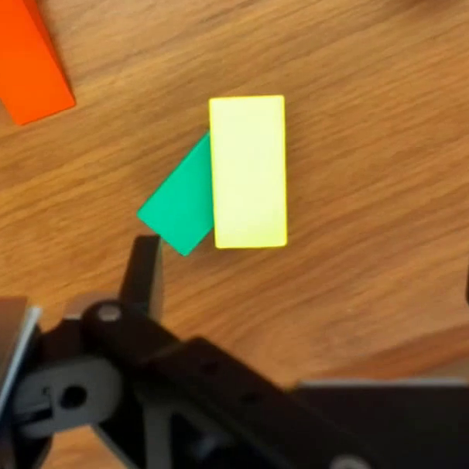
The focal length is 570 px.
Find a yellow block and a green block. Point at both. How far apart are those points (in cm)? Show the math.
Yellow block: pixel (234, 220), depth ≈ 23.0 cm
Green block: pixel (176, 210), depth ≈ 24.3 cm
Gap across the image ≈ 2.5 cm
Depth gap = 24.3 - 23.0 = 1.3 cm
Total distance = √(gap across the image² + depth gap²) = √(2.5² + 1.3²) = 2.8 cm
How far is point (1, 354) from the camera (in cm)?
9.5
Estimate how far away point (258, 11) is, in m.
0.255
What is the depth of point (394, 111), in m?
0.260
